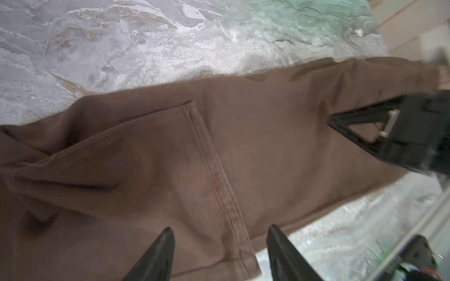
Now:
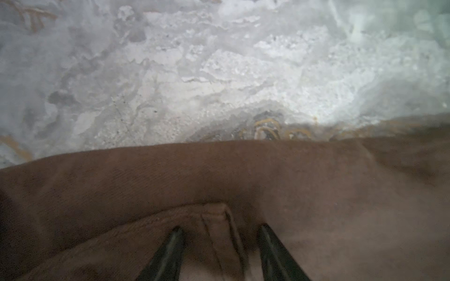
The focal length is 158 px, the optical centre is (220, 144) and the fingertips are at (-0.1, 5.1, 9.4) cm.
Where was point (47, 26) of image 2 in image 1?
[98, 38]
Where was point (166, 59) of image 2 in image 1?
[156, 50]
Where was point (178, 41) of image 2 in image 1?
[160, 43]
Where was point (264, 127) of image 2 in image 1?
[204, 76]
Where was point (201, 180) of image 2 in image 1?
[181, 94]
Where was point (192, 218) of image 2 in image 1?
[179, 109]
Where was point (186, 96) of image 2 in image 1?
[168, 65]
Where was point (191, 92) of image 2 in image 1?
[169, 63]
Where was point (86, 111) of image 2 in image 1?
[120, 73]
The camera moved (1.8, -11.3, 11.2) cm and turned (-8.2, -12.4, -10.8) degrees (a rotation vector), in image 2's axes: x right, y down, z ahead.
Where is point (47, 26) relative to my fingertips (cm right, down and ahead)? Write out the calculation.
Match in image 1: (98, 38)
Lens distortion: small
With the camera's turn undone = (98, 38) rotated by (8.2, 12.4, 10.8) degrees = (158, -1)
Parallax in x = 158 - 47 = 111 px
Pixels from centre = 158 - 220 = -62 px
Depth = (focal length * move right - pixels from centre * move ahead) / parallax = (158 * 1.8 - (-62) * 11.2) / 111 = (284.4 - (-694.4)) / 111 = 978.8 / 111 = 8.8 cm
Right of the camera: about -9.7 cm
Down from the camera: about -6.2 cm
From the fingertips = (right, down, depth) - fingertips = (-9.7, -6.2, 8.8) - (-0.1, 5.1, 9.4) = (-9.6, -11.3, -0.6) cm
Between the fingers? no
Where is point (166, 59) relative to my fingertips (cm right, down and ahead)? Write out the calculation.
Match in image 1: (156, 50)
Lens distortion: small, but non-square pixels can throw off triangulation
Estimated depth: about 9.4 cm
Right of the camera: about -3.2 cm
Down from the camera: about -4.8 cm
From the fingertips = (right, down, depth) - fingertips = (-3.2, -4.8, 9.4) - (-0.1, 5.1, 9.4) = (-3.1, -9.9, 0.0) cm
Between the fingers? no
